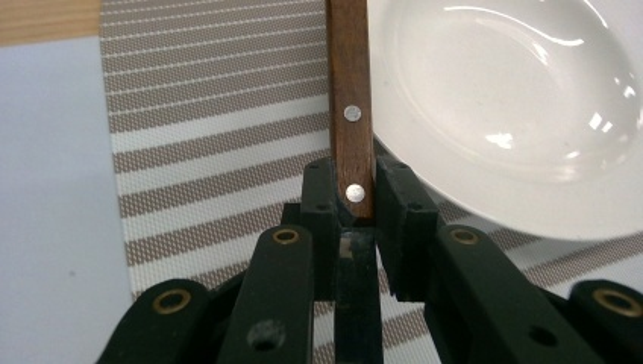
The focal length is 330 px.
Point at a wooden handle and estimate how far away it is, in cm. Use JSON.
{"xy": [358, 144], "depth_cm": 10.3}
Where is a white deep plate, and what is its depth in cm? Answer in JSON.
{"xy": [505, 76], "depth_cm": 20.6}
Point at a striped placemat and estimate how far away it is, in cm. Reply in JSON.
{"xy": [216, 62], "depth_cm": 19.1}
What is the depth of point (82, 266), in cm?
14.3
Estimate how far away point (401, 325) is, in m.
0.151
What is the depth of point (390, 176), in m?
0.092
